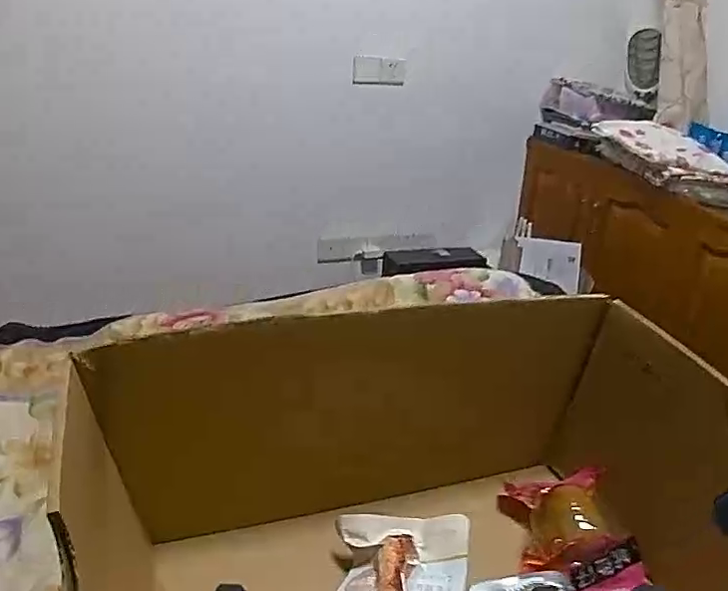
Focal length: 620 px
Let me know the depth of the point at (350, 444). Maybe 33.0 cm.
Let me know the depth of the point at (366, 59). Maybe 186.1 cm.
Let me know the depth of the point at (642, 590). Maybe 13.6 cm.
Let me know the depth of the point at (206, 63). Maybe 168.9 cm.
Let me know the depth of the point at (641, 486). Maybe 31.5 cm.
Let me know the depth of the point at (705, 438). Maybe 28.0 cm.
